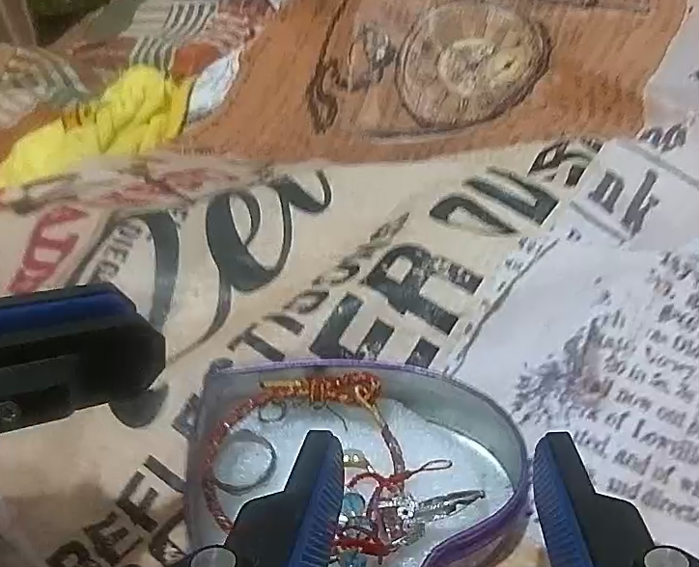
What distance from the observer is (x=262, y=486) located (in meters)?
0.17

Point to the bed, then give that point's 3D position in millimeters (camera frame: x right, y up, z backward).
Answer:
(644, 342), at (111, -22, -205)

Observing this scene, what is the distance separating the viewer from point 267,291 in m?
0.27

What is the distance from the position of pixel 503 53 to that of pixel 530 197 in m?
0.25

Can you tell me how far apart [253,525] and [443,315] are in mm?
145

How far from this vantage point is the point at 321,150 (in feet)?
1.60

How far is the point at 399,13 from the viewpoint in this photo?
482mm

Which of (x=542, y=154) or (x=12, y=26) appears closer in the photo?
(x=542, y=154)

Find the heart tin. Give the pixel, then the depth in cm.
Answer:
(489, 429), 16.9 cm

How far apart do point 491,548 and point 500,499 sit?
26mm

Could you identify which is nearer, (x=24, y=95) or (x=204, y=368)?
(x=204, y=368)

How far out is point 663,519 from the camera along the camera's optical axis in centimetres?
16.0

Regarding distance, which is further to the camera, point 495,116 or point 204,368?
point 495,116

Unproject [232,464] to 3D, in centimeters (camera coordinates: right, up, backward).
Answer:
(-3.7, -5.4, -17.3)

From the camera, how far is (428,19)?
47.7 cm

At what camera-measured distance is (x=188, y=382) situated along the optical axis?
0.23m

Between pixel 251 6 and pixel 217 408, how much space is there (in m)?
0.87

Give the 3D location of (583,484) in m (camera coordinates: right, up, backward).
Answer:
(0.040, -0.035, -0.094)

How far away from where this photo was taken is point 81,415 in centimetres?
23.3
